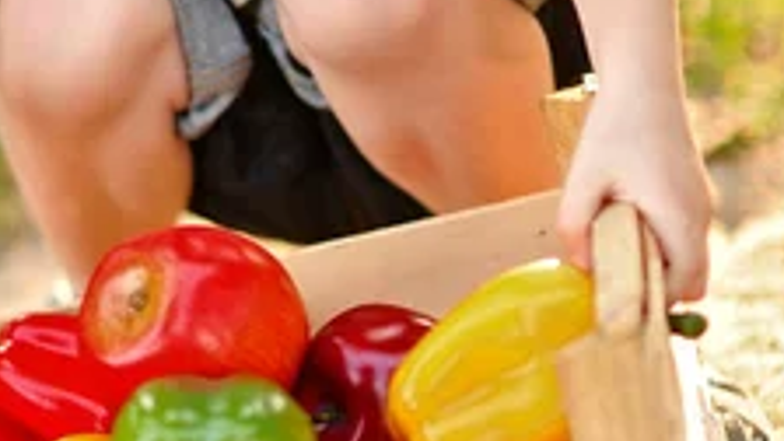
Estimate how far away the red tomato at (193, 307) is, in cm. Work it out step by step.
Edges: (80, 308), (306, 308)
True size: about 18.5 cm
Size in pixels = 306 - 80 = 226 px
Focal length: about 2750 px
Depth = focal length * true size / size in pixels = 2750 * 18.5 / 226 = 225.1 cm
